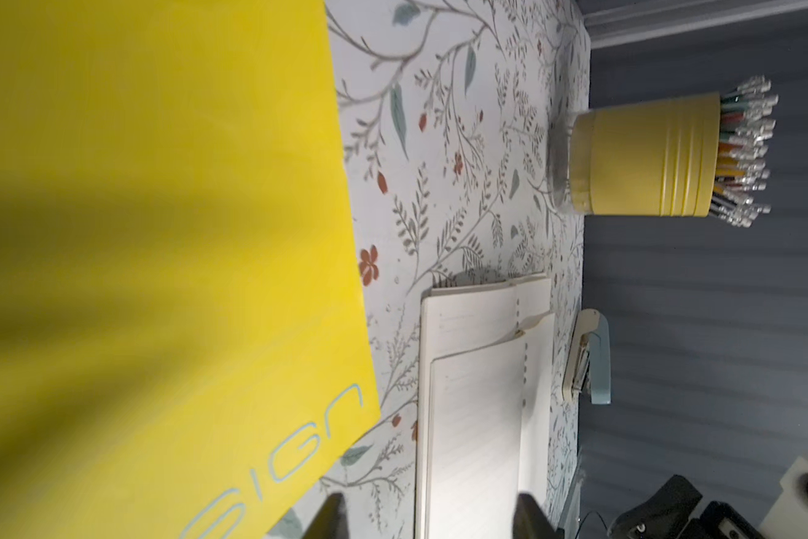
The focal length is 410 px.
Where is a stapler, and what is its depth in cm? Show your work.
Location: (589, 353)
Endpoints: (586, 395), (590, 309)
Apparent size = √((590 - 586)² + (395 - 309)²) = 86 px
Actual size ≈ 13.4 cm
Distance = focal length × actual size / apparent size = 410 × 13.4 / 86 = 63.9 cm
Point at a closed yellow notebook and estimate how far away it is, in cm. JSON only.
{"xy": [62, 168], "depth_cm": 8.0}
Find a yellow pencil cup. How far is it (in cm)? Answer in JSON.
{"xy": [644, 160], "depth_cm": 41.1}
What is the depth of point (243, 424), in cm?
12.2
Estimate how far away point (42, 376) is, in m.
0.080
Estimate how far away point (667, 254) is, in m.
0.715
